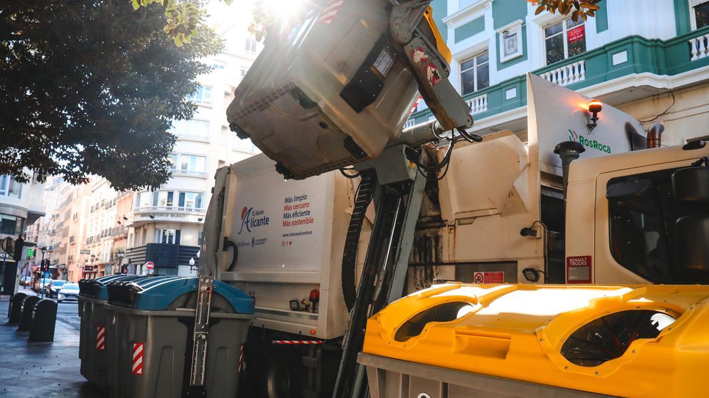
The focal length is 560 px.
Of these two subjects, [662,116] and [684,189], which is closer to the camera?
[684,189]

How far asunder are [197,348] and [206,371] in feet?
0.86

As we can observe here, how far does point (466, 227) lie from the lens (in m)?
4.43

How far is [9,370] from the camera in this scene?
8408mm

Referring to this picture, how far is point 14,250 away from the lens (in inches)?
665

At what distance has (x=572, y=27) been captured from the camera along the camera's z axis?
12934mm

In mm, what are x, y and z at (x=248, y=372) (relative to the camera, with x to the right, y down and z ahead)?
(-1197, 1965, 6299)

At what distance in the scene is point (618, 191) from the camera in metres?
3.38

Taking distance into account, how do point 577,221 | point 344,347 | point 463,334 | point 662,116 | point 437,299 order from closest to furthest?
point 463,334 < point 437,299 < point 577,221 < point 344,347 < point 662,116

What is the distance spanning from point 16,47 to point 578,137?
9.35 metres

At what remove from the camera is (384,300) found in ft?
14.9

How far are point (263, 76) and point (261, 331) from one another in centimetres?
310

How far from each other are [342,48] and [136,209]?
46228 mm

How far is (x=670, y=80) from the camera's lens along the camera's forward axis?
35.7 ft

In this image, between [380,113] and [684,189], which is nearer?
[684,189]

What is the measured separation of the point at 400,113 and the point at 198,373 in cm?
306

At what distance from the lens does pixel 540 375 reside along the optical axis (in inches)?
80.2

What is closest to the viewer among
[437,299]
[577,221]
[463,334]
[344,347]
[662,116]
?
[463,334]

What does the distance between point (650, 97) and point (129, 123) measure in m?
10.5

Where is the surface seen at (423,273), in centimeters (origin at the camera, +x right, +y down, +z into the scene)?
(58, 63, 470)

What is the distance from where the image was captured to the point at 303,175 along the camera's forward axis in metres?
4.99

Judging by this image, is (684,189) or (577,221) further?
(577,221)

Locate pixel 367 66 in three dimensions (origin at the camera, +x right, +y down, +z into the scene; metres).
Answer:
(0.09, -0.95, 3.99)
